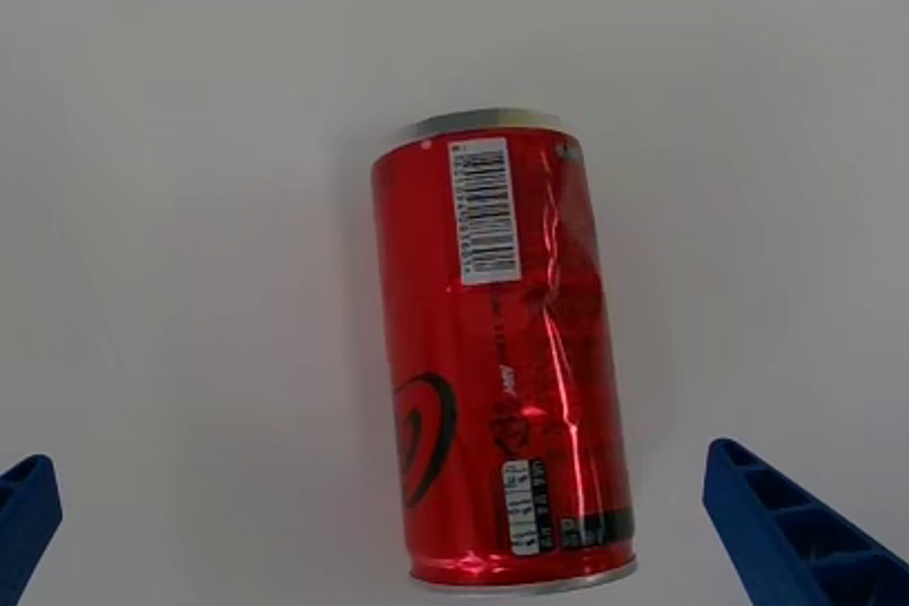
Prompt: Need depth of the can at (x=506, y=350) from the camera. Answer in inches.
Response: 7.4

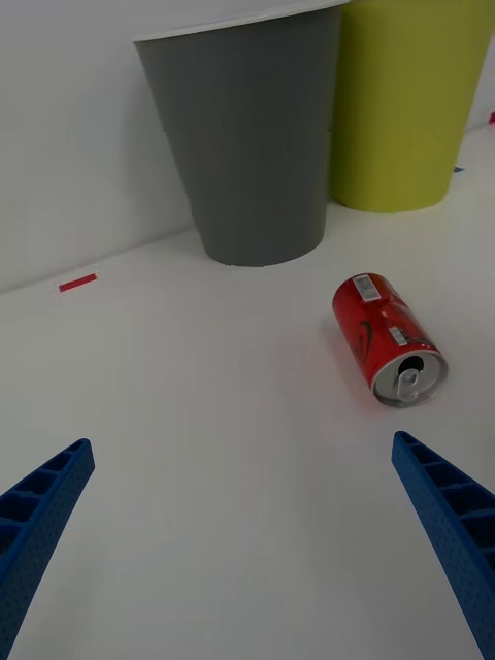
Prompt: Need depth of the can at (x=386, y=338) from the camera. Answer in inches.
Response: 10.7

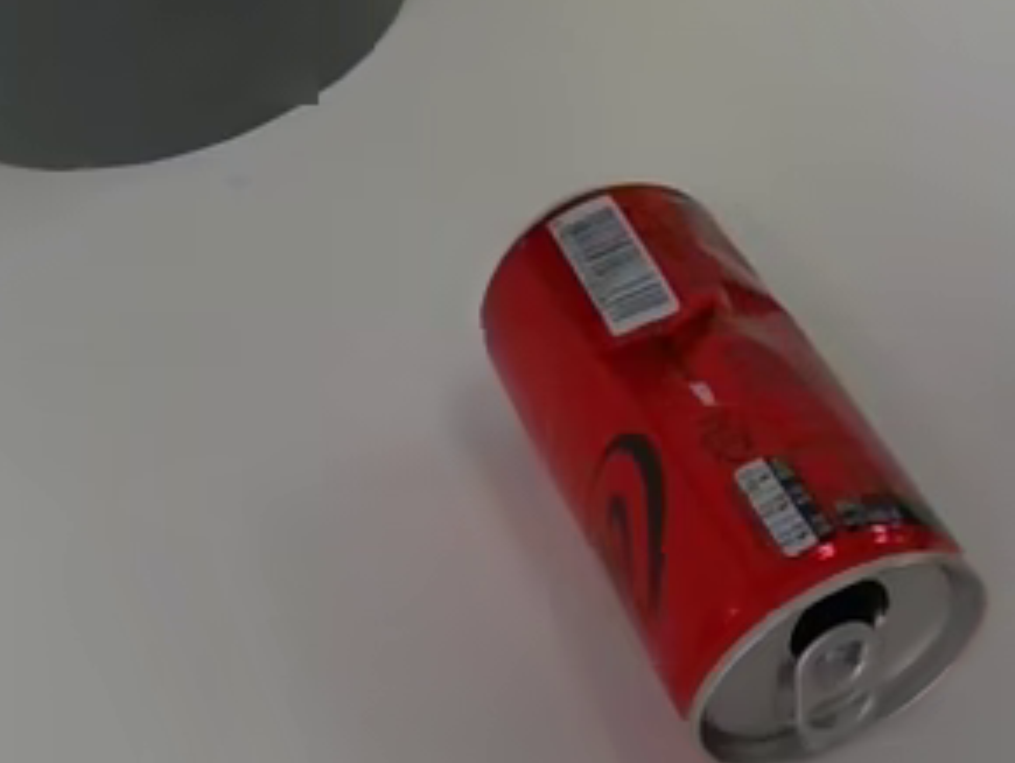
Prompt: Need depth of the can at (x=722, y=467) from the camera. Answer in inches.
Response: 8.7

